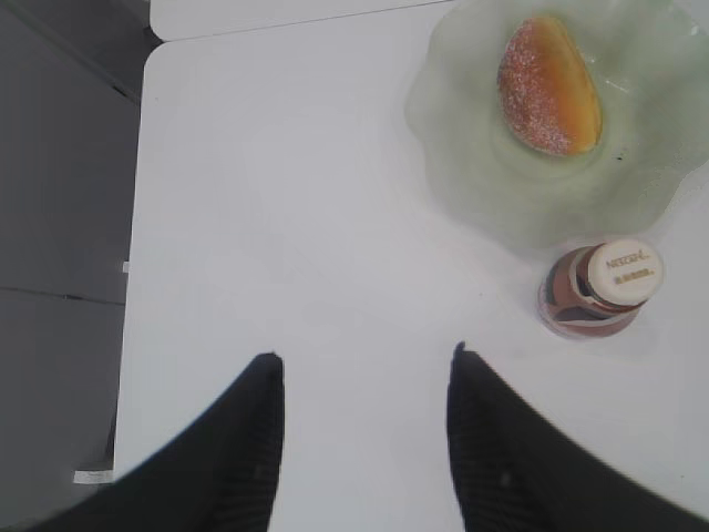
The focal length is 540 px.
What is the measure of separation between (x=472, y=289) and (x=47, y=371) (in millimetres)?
907

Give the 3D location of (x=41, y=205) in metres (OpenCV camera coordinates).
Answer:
(-0.555, -0.075, 0.973)

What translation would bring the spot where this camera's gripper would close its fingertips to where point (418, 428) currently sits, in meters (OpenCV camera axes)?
(0.047, 0.110, 0.309)

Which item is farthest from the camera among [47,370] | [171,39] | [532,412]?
[47,370]

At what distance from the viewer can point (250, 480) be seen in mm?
90

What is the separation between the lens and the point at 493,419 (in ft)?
0.29

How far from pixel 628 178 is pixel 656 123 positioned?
0.05 meters

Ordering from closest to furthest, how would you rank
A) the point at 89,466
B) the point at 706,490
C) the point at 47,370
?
the point at 706,490 → the point at 47,370 → the point at 89,466

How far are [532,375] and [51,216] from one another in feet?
2.99

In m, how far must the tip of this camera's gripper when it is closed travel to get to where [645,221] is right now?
0.33

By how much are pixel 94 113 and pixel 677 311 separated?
41.04 inches

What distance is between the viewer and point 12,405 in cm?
95.1

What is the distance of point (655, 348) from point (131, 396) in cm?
43.4

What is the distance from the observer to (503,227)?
44.2cm

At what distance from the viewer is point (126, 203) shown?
1.19m

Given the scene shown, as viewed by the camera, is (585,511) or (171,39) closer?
(585,511)

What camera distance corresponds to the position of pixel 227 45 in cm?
53.9

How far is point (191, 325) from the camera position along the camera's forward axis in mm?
493

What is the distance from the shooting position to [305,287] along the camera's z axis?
1.553 feet

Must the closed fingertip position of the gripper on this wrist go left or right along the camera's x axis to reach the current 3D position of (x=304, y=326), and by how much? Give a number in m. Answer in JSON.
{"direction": "left", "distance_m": 0.046}

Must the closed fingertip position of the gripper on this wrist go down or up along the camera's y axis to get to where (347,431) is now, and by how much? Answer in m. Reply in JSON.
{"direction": "down", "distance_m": 0.117}

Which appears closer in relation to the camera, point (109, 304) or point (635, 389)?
point (635, 389)

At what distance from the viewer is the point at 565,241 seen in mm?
391

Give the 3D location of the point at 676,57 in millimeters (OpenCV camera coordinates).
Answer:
(231, -138, 396)

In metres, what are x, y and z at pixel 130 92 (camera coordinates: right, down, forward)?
(-0.472, -0.326, 1.152)

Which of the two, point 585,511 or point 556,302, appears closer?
point 585,511

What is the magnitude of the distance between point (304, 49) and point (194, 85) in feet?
0.38
